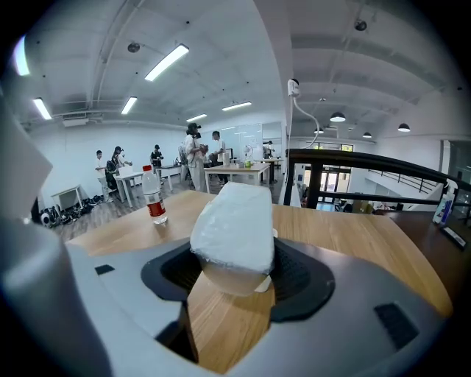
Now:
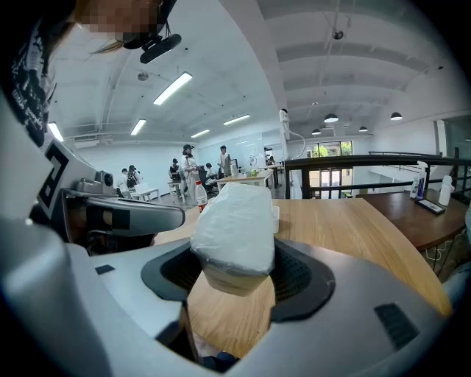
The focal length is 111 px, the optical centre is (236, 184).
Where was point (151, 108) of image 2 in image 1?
[144, 86]
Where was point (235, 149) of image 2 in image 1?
[232, 139]
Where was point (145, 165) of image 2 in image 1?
[132, 146]
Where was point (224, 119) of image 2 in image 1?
[223, 104]
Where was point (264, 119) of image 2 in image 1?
[266, 110]
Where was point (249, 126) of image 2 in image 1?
[250, 115]
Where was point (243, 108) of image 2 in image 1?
[245, 95]
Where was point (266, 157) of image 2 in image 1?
[264, 149]
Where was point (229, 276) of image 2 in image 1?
on the gripper
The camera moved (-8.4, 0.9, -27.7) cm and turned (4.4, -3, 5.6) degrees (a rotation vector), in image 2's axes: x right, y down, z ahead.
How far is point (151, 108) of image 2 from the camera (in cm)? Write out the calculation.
Match in image 1: (144, 86)
Lens distortion: too large to triangulate
Depth ~ 291.6 cm
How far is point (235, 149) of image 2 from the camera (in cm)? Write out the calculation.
Match in image 1: (232, 139)
Lens distortion: small
With the camera's turn undone = (232, 139) rotated by (-4.4, 3, -5.6) degrees = (234, 149)
Parallax in x = 234 - 235 = -1 px, too small to triangulate
Depth ~ 533.8 cm
